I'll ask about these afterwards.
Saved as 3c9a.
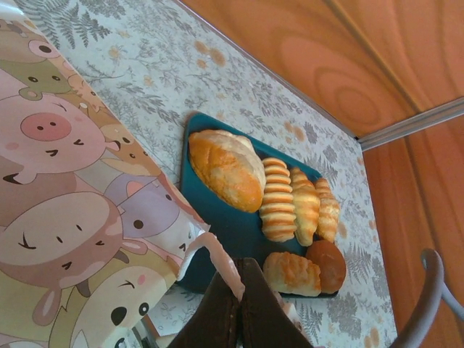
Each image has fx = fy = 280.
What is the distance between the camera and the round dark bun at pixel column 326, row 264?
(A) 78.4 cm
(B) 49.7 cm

B

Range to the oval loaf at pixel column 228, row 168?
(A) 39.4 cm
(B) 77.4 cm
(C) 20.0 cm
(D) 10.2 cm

A

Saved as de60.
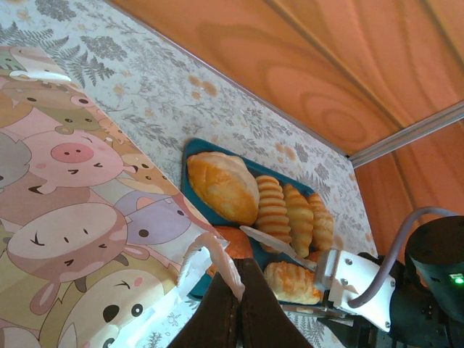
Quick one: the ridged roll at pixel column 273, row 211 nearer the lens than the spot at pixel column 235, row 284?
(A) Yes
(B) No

B

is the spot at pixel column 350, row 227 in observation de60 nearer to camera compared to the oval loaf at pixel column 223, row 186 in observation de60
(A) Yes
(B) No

B

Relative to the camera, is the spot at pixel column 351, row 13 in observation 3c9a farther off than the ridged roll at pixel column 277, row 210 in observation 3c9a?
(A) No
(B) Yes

B

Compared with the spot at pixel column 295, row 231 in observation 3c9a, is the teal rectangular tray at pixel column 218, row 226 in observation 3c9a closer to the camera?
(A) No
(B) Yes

B

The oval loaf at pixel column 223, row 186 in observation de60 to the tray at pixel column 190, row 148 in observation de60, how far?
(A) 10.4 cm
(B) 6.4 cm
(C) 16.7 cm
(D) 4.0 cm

A

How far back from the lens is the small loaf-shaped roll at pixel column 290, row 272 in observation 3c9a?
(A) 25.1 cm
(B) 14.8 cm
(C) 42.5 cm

C

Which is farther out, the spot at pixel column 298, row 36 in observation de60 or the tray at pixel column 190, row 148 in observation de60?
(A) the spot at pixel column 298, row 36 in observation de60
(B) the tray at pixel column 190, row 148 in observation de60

A

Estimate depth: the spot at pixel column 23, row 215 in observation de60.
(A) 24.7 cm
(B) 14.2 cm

B

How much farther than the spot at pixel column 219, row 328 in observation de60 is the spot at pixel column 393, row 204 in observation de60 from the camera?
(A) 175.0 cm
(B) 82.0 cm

B

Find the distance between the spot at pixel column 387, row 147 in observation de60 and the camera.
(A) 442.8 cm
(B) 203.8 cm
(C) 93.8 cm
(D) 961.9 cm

C

